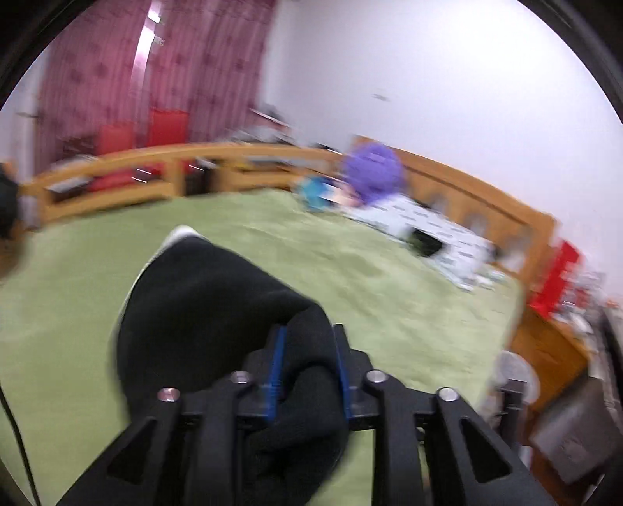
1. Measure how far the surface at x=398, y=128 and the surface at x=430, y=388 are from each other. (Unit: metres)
about 1.476 m
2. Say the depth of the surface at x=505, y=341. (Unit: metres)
about 0.548 m
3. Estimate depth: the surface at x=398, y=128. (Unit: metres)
about 1.263 m
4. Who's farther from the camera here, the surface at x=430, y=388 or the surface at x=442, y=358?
the surface at x=442, y=358
